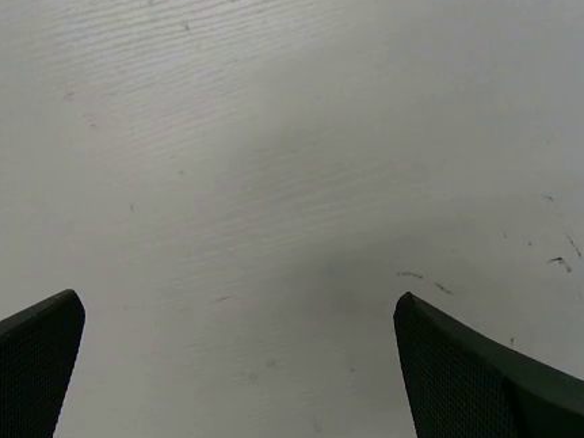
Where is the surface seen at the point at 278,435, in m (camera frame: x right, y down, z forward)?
(-0.009, 0.143, 0.343)

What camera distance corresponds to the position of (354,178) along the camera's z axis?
31.0 cm

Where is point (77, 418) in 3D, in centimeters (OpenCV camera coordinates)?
(-14.3, 13.4, 33.9)

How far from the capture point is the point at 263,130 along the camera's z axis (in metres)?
0.303

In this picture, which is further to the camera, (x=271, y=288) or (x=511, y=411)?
(x=271, y=288)

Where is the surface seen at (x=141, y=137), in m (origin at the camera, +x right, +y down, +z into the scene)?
(-0.087, -0.047, 0.303)

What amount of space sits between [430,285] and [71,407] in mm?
246

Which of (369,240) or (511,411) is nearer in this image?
(511,411)

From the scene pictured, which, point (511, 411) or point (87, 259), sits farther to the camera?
point (87, 259)

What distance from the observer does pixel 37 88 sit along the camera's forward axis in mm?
296

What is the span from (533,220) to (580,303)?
62 mm

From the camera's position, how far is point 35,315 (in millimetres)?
117

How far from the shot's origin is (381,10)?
0.958 feet

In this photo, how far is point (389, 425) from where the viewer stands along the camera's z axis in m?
0.341

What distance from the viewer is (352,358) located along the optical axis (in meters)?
0.332

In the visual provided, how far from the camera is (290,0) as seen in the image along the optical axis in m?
0.290

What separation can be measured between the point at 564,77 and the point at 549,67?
0.034ft

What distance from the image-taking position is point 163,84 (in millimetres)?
297

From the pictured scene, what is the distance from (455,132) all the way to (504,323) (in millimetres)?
121

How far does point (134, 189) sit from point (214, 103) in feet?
0.226

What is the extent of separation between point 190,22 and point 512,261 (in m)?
0.231
